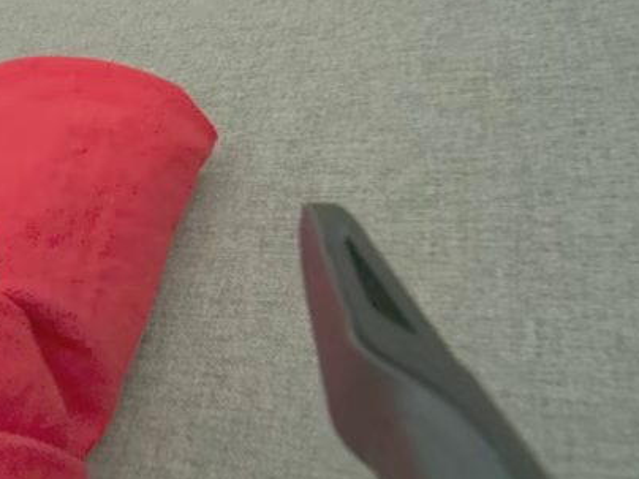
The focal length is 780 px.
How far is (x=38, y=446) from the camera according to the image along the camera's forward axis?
13.0 centimetres

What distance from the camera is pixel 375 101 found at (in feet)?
0.72

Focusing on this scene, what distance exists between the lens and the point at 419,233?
189 mm

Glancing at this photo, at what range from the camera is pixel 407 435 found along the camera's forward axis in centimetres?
8.1

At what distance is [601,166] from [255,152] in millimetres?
81

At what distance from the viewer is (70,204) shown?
0.15 meters

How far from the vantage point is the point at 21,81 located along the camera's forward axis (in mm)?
181

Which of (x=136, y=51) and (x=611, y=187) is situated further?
(x=136, y=51)

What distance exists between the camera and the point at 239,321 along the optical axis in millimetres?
179

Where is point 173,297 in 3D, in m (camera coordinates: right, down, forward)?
(-0.034, 0.014, 0.185)

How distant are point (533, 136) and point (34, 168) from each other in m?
0.12

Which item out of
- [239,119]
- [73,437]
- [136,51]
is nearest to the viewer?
[73,437]

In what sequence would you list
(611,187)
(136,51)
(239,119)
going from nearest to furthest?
(611,187)
(239,119)
(136,51)

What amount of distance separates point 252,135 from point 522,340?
0.09m

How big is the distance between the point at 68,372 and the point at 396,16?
0.15 meters

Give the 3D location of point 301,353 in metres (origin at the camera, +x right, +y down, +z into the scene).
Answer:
(-0.004, 0.024, 0.172)

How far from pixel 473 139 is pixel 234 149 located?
0.06m

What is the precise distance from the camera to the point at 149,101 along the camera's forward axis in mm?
183

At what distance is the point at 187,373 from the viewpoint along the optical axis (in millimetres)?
172

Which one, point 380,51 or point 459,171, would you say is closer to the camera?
point 459,171

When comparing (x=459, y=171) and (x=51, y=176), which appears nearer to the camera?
(x=51, y=176)

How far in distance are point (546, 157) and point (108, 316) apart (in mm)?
109

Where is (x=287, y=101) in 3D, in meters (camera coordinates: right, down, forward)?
(-0.009, -0.039, 0.227)
